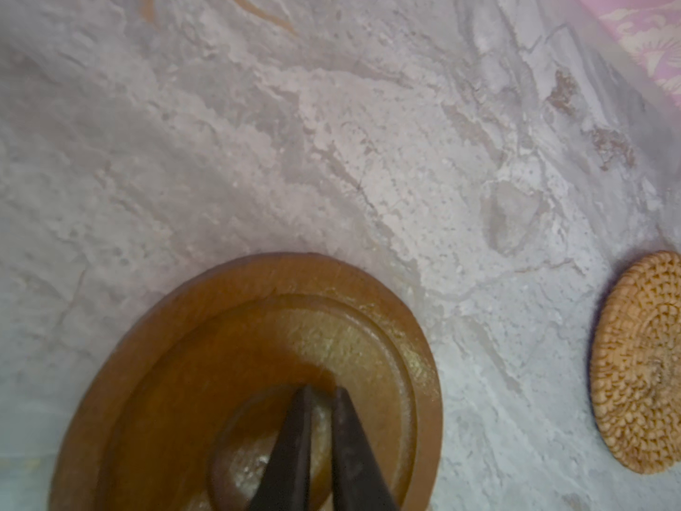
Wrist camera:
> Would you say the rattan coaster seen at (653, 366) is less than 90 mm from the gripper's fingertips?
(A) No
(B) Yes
(A)
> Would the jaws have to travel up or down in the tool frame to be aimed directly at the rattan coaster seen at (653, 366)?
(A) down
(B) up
(A)
